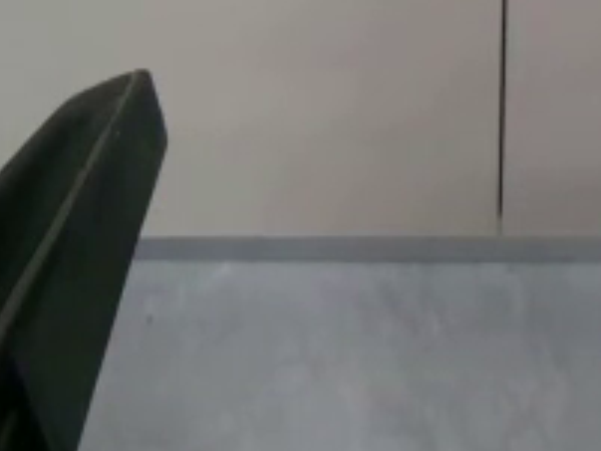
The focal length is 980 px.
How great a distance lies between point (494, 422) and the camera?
0.718 m

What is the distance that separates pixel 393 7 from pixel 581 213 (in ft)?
0.752

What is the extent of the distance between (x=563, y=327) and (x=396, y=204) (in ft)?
0.623

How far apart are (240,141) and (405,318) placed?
22.9 cm

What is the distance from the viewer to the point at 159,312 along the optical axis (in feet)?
2.622

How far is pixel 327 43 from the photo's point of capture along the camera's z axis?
1.807 ft

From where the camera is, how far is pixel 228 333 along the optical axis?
2.570 feet

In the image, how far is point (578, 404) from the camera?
0.717 metres

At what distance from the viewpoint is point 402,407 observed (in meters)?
0.734

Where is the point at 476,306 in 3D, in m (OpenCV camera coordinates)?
(0.140, 0.063, 0.774)

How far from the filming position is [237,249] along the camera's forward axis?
0.814 metres

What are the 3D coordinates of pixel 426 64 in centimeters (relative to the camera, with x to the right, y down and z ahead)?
(7.2, -9.5, 56.0)

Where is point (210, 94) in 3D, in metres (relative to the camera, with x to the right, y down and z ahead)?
(-0.053, -0.080, 0.594)

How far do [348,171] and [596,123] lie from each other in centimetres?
16.5

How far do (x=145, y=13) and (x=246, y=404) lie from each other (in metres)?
0.324

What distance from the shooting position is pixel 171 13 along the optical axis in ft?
1.784

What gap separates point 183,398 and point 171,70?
280 mm

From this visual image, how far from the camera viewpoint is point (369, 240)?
79.1 centimetres
